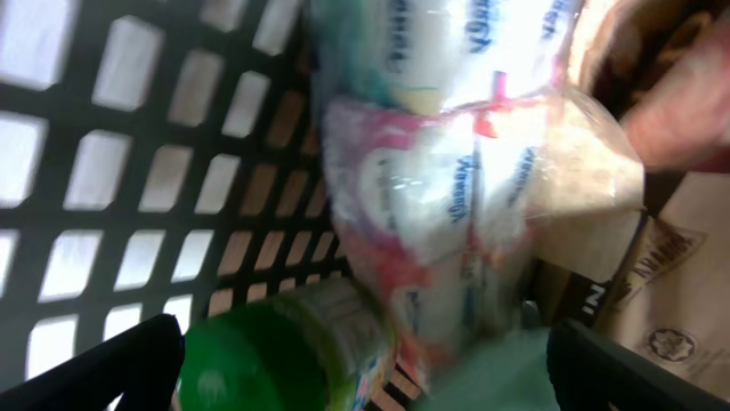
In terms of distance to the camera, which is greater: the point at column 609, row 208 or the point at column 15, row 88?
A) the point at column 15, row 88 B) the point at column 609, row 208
B) the point at column 609, row 208
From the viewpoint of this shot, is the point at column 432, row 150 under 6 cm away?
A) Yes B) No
B) No
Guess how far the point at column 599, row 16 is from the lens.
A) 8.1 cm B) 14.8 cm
B) 14.8 cm
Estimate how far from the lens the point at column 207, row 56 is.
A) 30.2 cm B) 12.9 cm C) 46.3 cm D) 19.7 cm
B) 12.9 cm
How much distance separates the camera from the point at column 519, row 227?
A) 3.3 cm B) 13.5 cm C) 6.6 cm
B) 13.5 cm
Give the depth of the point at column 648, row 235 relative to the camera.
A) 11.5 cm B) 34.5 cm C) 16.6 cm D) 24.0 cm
A) 11.5 cm
